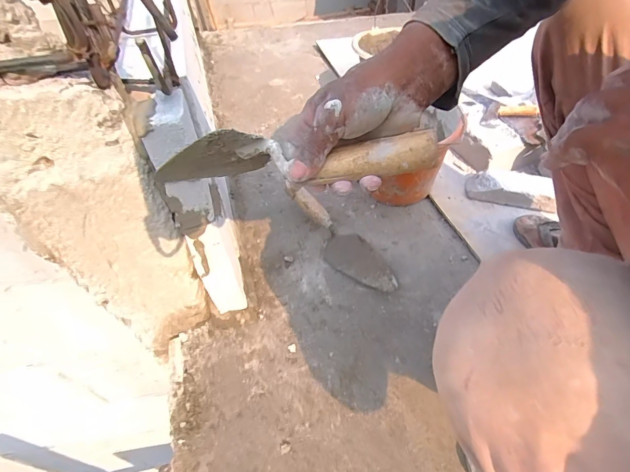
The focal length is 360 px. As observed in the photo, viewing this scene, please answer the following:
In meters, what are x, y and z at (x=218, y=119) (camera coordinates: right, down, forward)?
(-0.284, -0.353, 1.119)

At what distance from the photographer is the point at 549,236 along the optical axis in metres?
0.614

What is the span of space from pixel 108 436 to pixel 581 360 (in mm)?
1106

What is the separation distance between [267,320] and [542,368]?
1.632ft

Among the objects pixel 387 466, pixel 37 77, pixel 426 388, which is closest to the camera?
pixel 37 77

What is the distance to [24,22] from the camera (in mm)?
314

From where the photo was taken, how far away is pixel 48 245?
0.411m

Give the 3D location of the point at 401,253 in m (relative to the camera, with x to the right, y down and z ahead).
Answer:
(0.168, 0.034, 0.675)

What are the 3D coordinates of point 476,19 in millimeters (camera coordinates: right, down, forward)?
(127, -170, 268)

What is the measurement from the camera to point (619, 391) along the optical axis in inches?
4.90

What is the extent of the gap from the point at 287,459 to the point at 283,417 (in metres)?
0.052

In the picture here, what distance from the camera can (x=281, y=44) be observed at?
154.8cm

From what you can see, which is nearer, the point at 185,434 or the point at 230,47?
the point at 185,434

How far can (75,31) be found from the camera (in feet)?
0.962

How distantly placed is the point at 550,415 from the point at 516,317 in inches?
1.59

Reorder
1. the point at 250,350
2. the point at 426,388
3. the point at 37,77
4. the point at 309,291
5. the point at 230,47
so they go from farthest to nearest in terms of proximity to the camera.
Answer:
the point at 230,47 → the point at 309,291 → the point at 250,350 → the point at 426,388 → the point at 37,77

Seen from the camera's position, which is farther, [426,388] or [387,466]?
[426,388]

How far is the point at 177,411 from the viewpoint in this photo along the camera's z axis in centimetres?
50.5

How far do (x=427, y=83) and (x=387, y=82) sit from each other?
0.123ft

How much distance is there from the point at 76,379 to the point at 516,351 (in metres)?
0.753

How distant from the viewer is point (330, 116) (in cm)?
27.1

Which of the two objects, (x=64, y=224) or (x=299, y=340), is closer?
(x=64, y=224)

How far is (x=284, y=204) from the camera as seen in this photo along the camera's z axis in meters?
0.794
